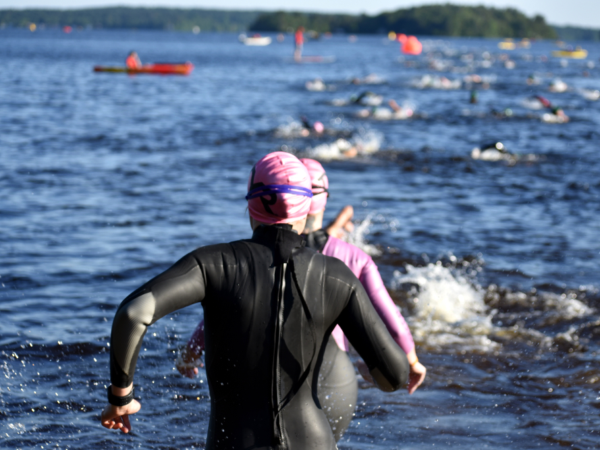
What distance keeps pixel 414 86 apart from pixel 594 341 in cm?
3689

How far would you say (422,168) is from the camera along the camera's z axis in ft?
55.6

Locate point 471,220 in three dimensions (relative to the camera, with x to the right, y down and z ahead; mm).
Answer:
(3101, -86, 12215)

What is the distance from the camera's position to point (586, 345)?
23.0ft

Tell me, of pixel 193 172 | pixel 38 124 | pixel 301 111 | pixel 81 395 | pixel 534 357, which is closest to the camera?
pixel 81 395

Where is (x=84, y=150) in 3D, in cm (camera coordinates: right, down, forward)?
(-570, -196, 1796)

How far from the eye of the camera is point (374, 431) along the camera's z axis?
5205 mm

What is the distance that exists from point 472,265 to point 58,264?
570 cm

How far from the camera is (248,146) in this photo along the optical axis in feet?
63.6

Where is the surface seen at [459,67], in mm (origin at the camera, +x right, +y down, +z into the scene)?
(14706, -14516, 62366)

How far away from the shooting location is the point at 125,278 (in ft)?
28.4

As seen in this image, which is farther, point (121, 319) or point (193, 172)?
point (193, 172)

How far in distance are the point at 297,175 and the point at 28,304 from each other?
6.05m

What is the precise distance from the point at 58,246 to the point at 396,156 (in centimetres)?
1051

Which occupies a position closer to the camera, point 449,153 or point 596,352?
point 596,352

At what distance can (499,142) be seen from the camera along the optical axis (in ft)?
62.8

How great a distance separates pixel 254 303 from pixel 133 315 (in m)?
0.43

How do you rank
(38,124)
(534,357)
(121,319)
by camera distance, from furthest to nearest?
1. (38,124)
2. (534,357)
3. (121,319)

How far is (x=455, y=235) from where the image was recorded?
36.6 ft

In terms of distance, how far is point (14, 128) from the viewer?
2148 centimetres

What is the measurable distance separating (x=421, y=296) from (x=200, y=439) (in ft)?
12.8

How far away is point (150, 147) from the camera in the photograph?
18752 mm

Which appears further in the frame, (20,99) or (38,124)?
(20,99)
